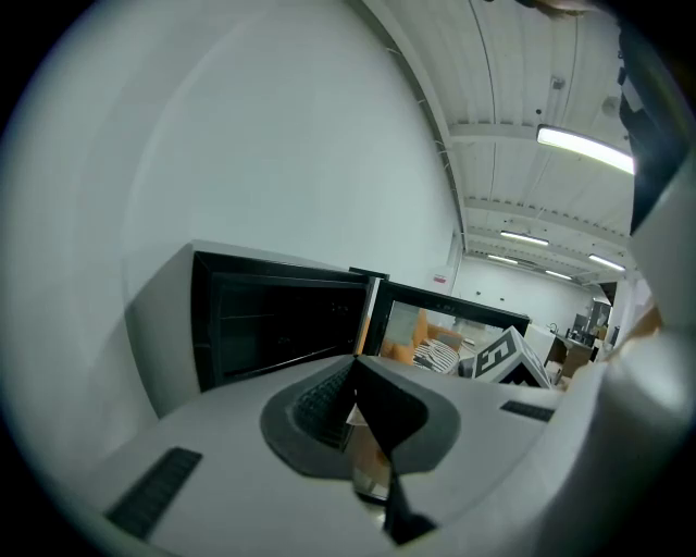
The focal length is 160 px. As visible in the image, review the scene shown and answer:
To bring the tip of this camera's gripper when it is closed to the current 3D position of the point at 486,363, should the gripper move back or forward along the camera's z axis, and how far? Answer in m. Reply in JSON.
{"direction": "forward", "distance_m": 0.023}

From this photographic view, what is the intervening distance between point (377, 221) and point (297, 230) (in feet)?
1.87

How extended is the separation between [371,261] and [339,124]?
0.77 metres

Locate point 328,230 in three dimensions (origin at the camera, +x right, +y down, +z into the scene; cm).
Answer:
(-9.8, -20.1, 72.2)

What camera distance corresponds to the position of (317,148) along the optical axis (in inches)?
21.79

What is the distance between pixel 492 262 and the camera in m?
4.77

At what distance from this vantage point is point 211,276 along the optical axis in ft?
0.49

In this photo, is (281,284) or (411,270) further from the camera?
(411,270)

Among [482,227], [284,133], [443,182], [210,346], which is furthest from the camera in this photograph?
[482,227]

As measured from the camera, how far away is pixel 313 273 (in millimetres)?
269

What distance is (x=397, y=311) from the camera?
1.323ft

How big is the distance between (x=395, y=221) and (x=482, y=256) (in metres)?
5.82

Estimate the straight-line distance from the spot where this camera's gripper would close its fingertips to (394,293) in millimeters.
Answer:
290

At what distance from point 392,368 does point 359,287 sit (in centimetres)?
30.4

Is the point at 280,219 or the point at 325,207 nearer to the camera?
the point at 280,219

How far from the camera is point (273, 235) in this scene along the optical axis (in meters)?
0.53

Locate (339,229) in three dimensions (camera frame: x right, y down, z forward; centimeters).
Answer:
(-5.2, -22.0, 77.2)

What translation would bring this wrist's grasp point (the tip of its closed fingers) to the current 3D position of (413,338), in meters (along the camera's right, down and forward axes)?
(0.156, 0.114, 0.286)

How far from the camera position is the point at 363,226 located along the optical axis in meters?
0.91

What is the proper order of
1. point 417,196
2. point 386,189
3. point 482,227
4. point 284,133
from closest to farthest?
1. point 284,133
2. point 386,189
3. point 417,196
4. point 482,227

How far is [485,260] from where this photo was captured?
493.0 centimetres

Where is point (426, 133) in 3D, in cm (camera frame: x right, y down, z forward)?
(79.4, -147.8, 130.6)

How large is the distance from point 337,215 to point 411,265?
1166 mm

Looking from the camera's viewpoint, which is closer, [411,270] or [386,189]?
[386,189]

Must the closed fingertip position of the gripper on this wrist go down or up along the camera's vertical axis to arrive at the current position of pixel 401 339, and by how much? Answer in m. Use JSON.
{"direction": "down", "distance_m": 0.119}

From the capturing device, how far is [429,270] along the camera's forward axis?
2.29m

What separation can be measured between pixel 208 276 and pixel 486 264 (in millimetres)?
6888
